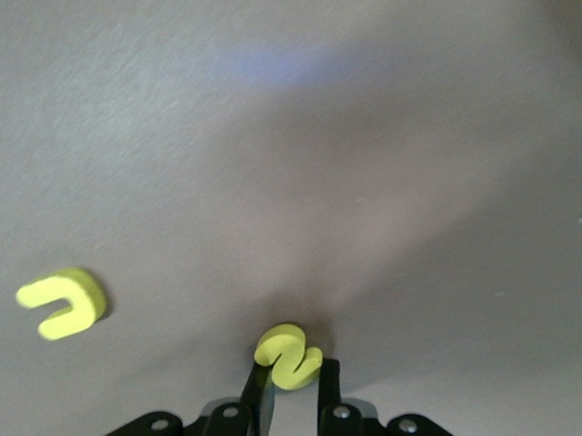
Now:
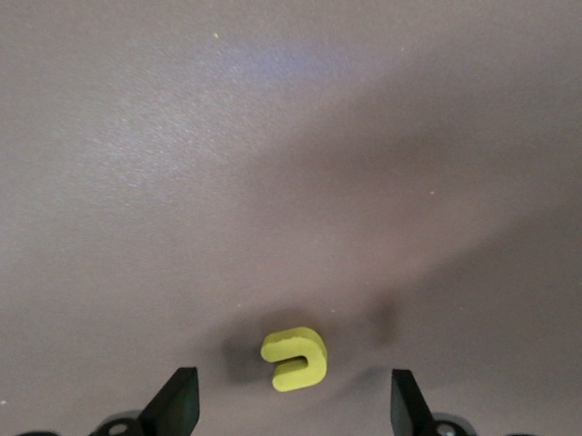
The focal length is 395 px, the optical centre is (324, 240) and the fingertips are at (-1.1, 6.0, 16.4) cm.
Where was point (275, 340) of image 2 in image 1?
[31, 283]
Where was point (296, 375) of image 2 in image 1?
[62, 321]
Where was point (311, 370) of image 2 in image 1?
[76, 315]
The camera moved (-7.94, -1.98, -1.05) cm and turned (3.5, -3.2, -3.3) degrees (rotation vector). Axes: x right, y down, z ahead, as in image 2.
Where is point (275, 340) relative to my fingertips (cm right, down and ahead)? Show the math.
Same point in image 1: (31, 283)
Lens distortion: small
Without the rotation = (31, 283) rotated by (-3.5, 3.2, 3.3) degrees = (59, 290)
Disparity in x = 59 - 275 = -216 px
Pixels from centre = 59 - 324 = -265 px
Depth = (focal length × move right - pixels from centre × move ahead) / disparity = (395 × (-7.94) - (-265) × (-1.05)) / (-216) = (-3136.3 - 278.25) / (-216) = -3414.55 / (-216) = 15.8 cm
Right of the camera = (x - centre x) × depth / focal length = (275 - 324) × 15.8 / 395 = -2.0 cm
Down from the camera = (y - centre y) × depth / focal length = (340 - 240) × 15.8 / 395 = 4.0 cm
From the fingertips = (right, down, depth) - fingertips = (-2.0, 4.0, 15.8) - (-1.1, 6.0, 16.4) = (-0.9, -2.0, -0.6) cm
Is that point where the fingertips would close? no
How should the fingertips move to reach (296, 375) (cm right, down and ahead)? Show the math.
Same point in image 1: (62, 321)
Lens distortion: small
Without the rotation = (62, 321) rotated by (-3.5, 3.2, 3.3) degrees = (85, 329)
Disparity in x = 85 - 296 = -211 px
Pixels from centre = 85 - 324 = -239 px
Depth = (focal length × move right - pixels from centre × move ahead) / disparity = (395 × (-7.94) - (-239) × (-1.05)) / (-211) = (-3136.3 - 250.95) / (-211) = -3387.25 / (-211) = 16.1 cm
Right of the camera = (x - centre x) × depth / focal length = (296 - 324) × 16.1 / 395 = -1.1 cm
Down from the camera = (y - centre y) × depth / focal length = (375 - 240) × 16.1 / 395 = 5.5 cm
From the fingertips = (right, down, depth) - fingertips = (-1.1, 5.5, 16.1) - (-1.1, 6.0, 16.4) = (0.0, -0.5, -0.3) cm
Is that point where the fingertips would close? yes
